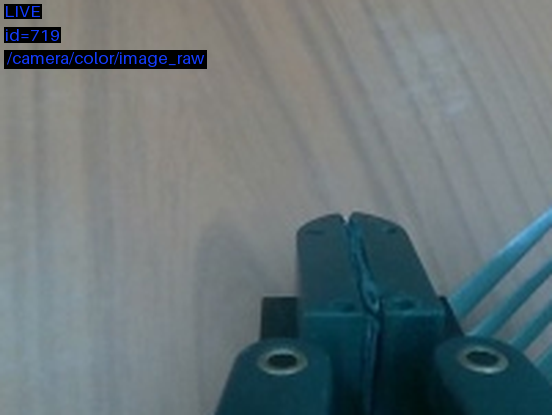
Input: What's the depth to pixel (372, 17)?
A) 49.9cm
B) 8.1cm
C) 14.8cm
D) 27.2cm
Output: C)
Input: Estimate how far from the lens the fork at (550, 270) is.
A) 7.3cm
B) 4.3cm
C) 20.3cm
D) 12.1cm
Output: D)
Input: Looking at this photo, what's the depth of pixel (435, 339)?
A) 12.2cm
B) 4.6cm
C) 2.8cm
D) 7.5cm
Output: D)
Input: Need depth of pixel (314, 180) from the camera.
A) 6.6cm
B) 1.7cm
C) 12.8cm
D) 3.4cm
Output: C)
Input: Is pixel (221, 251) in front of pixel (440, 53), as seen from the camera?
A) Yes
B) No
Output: A)
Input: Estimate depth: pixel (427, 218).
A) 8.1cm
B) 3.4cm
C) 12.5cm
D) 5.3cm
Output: C)
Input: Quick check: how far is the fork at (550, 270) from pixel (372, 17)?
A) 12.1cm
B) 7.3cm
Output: B)
